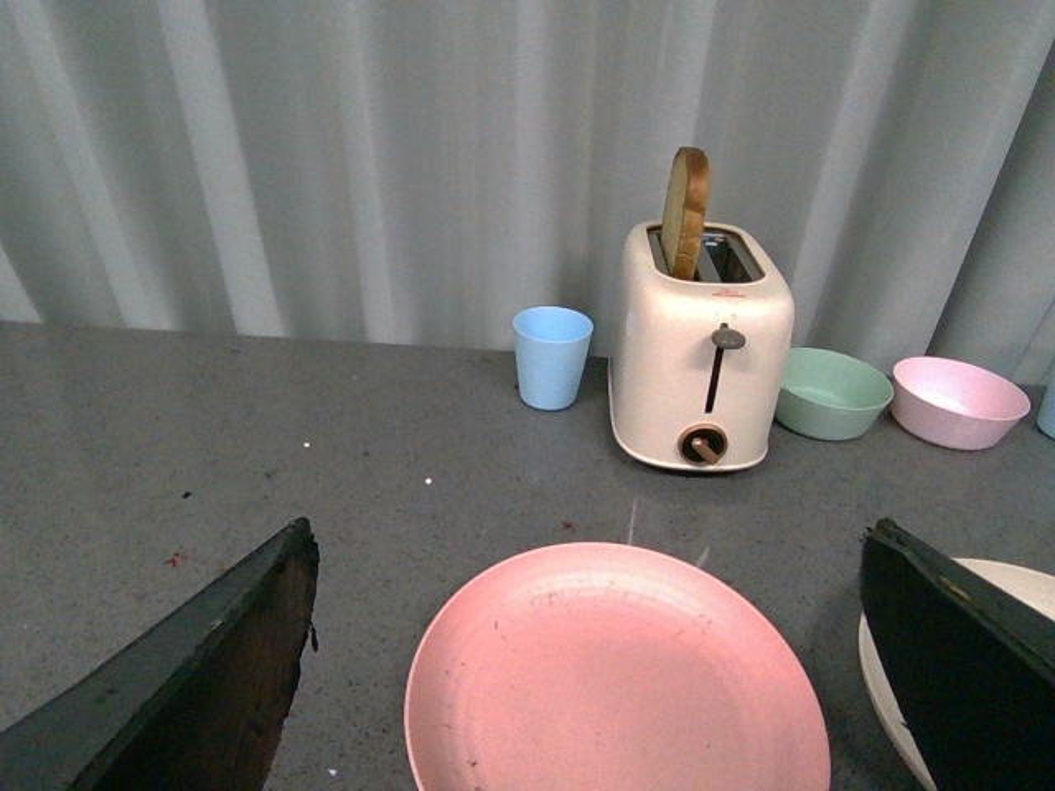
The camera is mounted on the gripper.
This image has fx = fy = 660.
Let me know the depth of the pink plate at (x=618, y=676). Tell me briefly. Estimated at 15.7 inches.
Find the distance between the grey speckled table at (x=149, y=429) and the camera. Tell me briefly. It's about 24.0 inches away.
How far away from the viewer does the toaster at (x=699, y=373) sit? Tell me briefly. It's roughly 20.2 inches from the lens.
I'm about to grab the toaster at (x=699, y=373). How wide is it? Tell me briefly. About 5.4 inches, judging by the image.
